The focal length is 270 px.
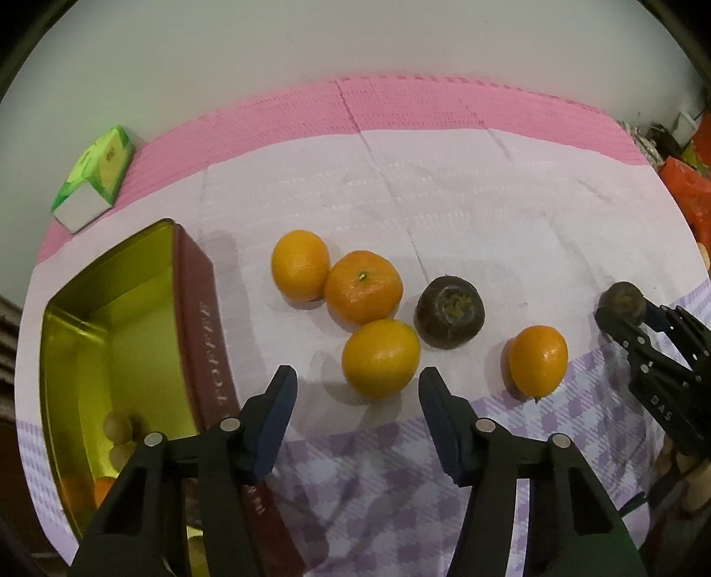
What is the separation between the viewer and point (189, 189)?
0.675 feet

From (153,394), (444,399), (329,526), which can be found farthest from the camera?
(153,394)

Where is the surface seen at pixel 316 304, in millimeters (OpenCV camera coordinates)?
(-23, 3, 158)

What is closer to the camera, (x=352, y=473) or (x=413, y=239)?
(x=352, y=473)

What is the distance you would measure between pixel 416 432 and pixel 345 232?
0.129 metres

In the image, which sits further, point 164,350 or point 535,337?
point 164,350

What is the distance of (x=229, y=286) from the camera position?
16.6 centimetres

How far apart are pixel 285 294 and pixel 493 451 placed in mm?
121

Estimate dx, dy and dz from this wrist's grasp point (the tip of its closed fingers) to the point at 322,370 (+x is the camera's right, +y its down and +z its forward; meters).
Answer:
(-0.018, 0.003, 0.013)

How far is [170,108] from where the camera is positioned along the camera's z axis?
9.11 inches

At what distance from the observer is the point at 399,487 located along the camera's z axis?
0.383 ft

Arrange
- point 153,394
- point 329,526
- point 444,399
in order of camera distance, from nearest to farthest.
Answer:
point 444,399 < point 329,526 < point 153,394

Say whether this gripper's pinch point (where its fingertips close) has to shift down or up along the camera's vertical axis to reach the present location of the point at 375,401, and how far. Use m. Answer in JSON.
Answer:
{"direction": "down", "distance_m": 0.018}

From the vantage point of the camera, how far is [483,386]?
136 mm

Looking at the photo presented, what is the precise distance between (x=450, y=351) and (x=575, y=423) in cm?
10.6

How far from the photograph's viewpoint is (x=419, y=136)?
21.8cm

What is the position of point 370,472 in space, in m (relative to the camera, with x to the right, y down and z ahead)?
(0.008, 0.089, 0.121)

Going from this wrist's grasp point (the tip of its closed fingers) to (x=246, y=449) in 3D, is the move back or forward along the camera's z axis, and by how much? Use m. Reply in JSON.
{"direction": "back", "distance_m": 0.064}

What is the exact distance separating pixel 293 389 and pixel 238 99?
36.2 centimetres

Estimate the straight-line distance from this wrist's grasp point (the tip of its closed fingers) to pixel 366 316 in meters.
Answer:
0.028

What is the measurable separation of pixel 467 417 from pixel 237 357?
127mm

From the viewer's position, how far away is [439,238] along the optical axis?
6.80 inches

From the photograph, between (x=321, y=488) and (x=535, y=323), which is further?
(x=535, y=323)

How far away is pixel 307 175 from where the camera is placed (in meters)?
0.200

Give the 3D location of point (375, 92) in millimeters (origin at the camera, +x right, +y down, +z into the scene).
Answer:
(23, -246, 254)

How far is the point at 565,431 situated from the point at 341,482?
14.1cm

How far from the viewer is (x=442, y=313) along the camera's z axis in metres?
0.132
